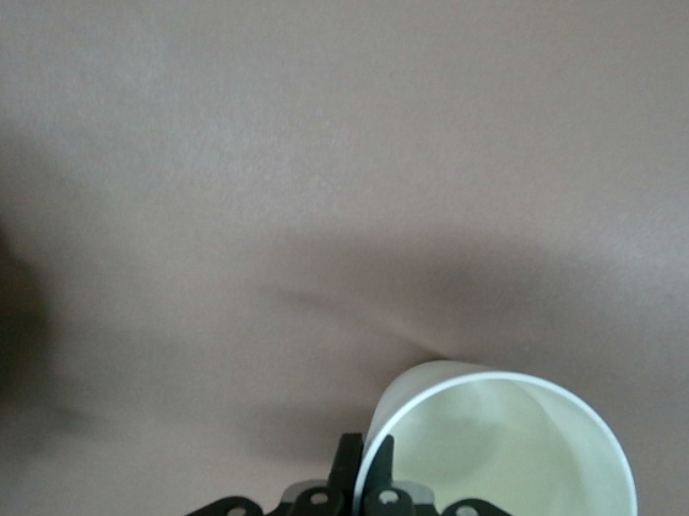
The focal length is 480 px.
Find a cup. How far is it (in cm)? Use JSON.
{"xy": [509, 440], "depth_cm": 19.6}
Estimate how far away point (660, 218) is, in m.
0.21
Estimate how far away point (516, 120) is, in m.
0.20
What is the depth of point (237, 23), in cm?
18.5
